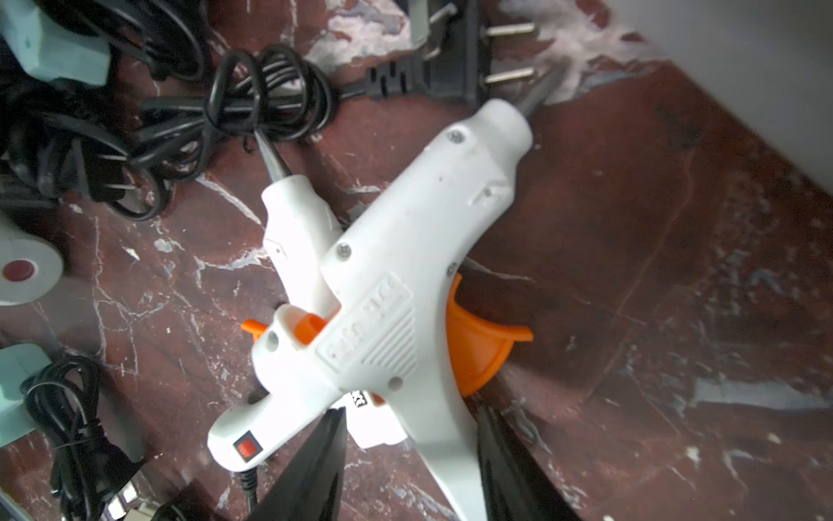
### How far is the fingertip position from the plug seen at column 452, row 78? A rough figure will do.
around 10 cm

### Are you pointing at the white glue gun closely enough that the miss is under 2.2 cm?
no

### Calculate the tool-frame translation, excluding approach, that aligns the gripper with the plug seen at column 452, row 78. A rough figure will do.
1 cm to the right, 9 cm up

